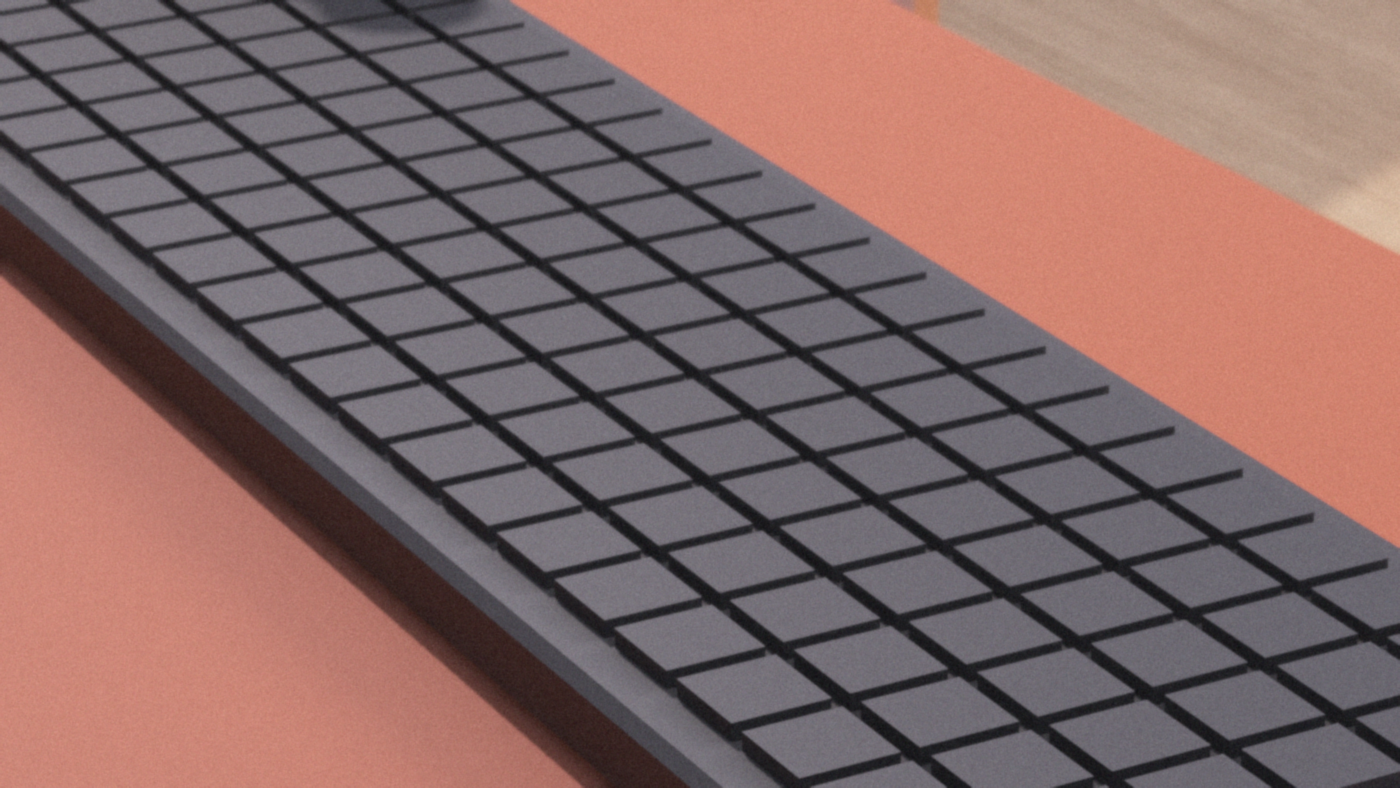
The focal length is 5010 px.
Range to the keyboard at pixel column 675, row 417?
Answer:
Approximately 79.2 centimeters.
In the actual world, the keyboard at pixel column 675, row 417 is how far from point column 281, row 552?
Answer:
Approximately 6.6 centimeters.
What's the camera depth reading for point column 281, row 552?
Answer:
Approximately 78.7 centimeters.
Does point column 618, row 505 sit beyond the 100 centimeters mark from the camera? (yes/no)
Answer:
No.
